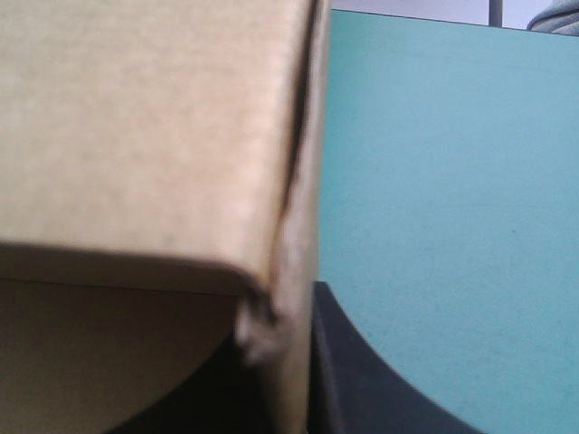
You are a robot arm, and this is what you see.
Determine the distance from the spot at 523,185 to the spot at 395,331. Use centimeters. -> 13.5 centimeters
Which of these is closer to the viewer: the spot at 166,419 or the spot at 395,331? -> the spot at 166,419
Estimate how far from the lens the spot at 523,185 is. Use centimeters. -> 29.2 centimeters
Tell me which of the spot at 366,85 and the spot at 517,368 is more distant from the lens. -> the spot at 366,85
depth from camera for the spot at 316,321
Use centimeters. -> 9.6 centimeters
